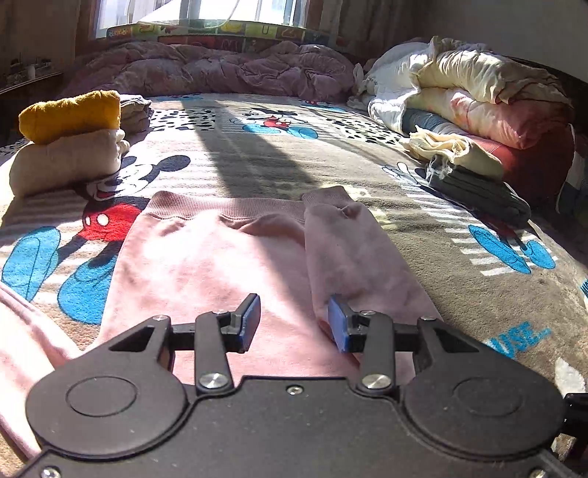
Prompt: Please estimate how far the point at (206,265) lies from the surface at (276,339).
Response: 90 mm

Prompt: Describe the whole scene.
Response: A pink garment with a ribbed edge lies partly folded on a bed covered by a cartoon-patterned blanket, just beyond a black gripper with blue-grey tips. Small stacks of folded fabric sit on the left and right, with a larger pile of bedding on the right. A rumpled pinkish-purple quilt lies at the far end, below a bright window.

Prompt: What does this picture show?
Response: A robot gripper faces a pink garment laid out on a bed with a Mickey Mouse blanket, with folded fabrics and bedding around it.

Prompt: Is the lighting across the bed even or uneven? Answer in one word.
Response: Uneven

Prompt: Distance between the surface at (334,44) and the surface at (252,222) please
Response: 1736 mm

